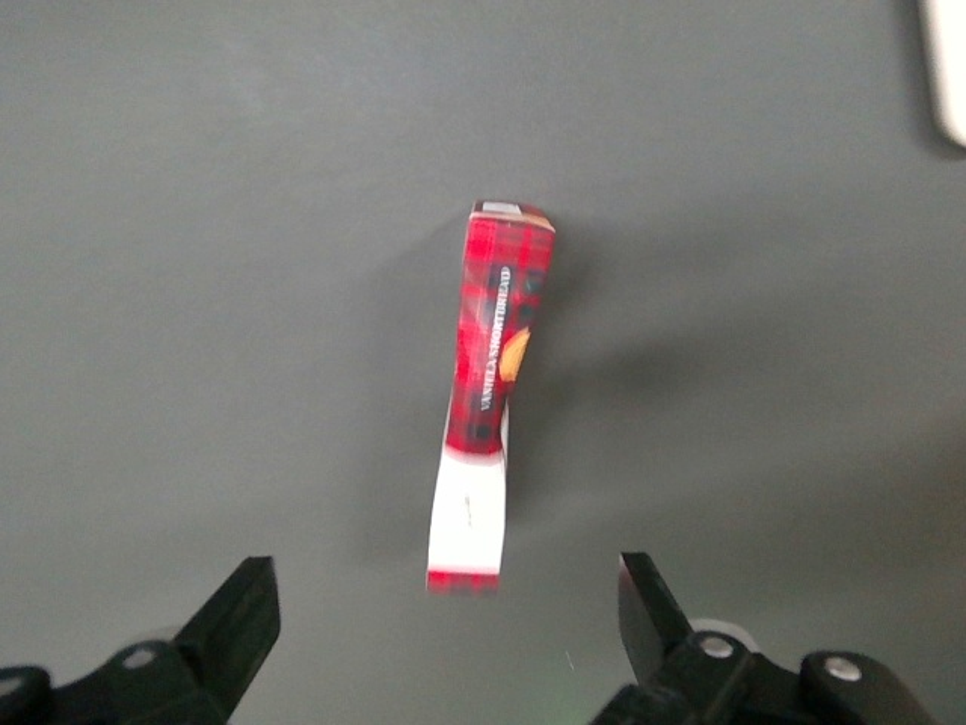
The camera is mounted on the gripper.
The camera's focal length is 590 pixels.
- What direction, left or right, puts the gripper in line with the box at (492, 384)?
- Right.
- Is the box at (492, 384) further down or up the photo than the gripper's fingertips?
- Up.
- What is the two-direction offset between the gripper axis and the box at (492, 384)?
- 1.6cm to the right; 2.2cm up.
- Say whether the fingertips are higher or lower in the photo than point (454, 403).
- Lower.
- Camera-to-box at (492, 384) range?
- 30.0cm.
